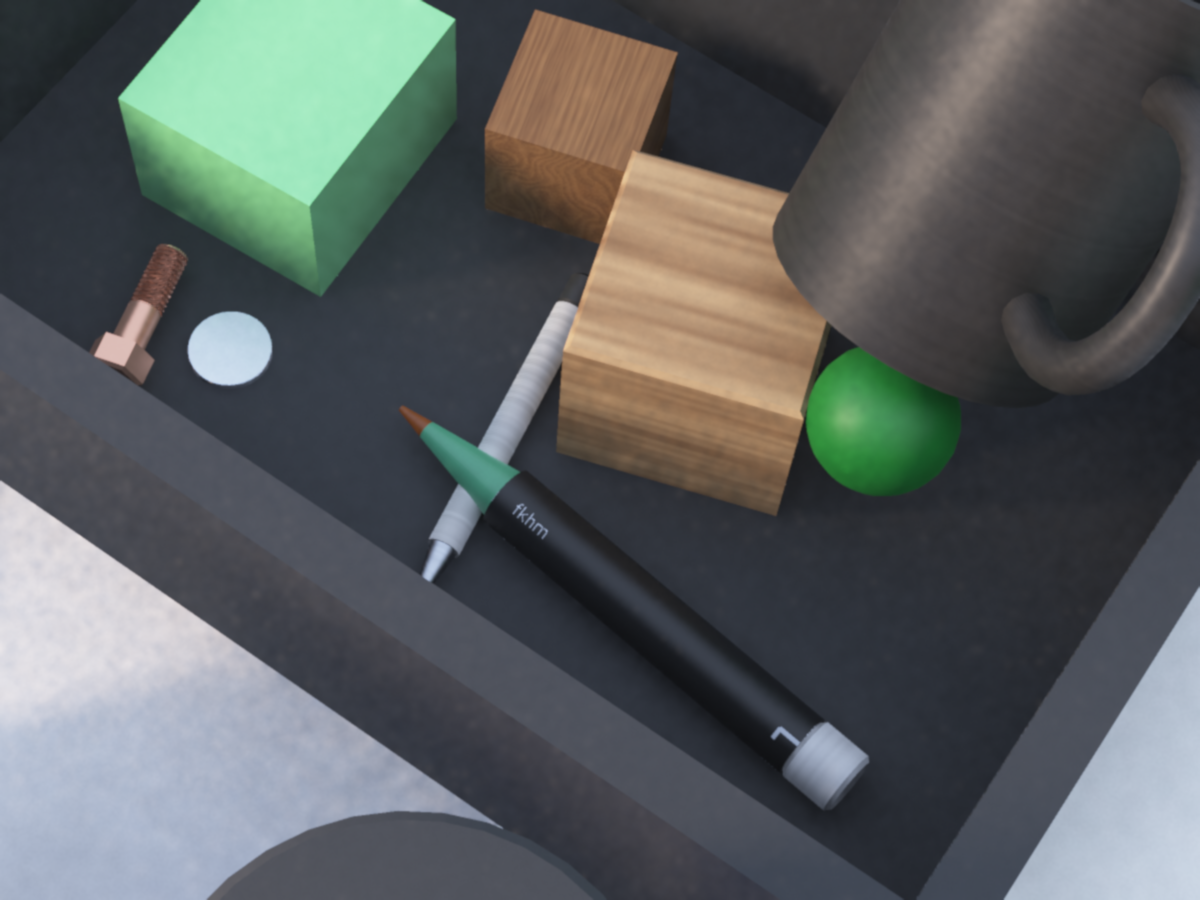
the cube at 691,339 range from camera: 492 mm
the pen at 507,426 camera range: 530 mm
the spot at pixel 734,775/the spot at pixel 151,12 closer to camera: the spot at pixel 734,775
estimated depth of the block at 574,124: 533 mm
the bolt at 141,316 range from camera: 535 mm
distance the cube at 691,339 to the block at 574,124: 70 mm
depth at the spot at pixel 417,368: 544 mm
